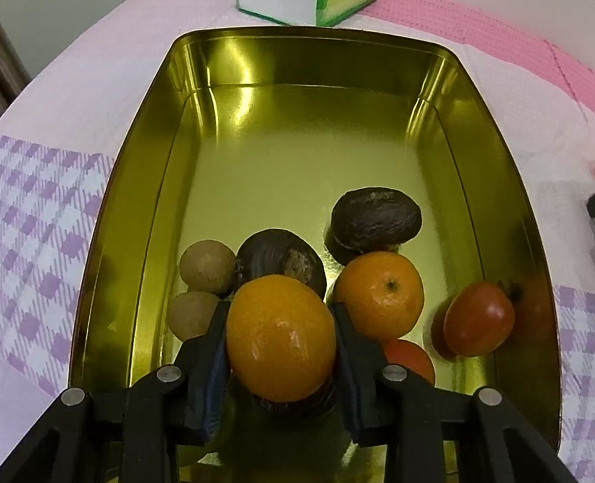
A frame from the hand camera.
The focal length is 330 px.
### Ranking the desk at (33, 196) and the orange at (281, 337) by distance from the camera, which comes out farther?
That's the desk.

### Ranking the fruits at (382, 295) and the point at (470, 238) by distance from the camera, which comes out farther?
That's the point at (470, 238).

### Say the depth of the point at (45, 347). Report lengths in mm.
Around 124 millimeters.

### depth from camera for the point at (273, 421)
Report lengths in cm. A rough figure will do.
12 centimeters, roughly.

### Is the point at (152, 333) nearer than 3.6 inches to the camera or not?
No

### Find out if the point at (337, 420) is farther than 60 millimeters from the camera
Yes

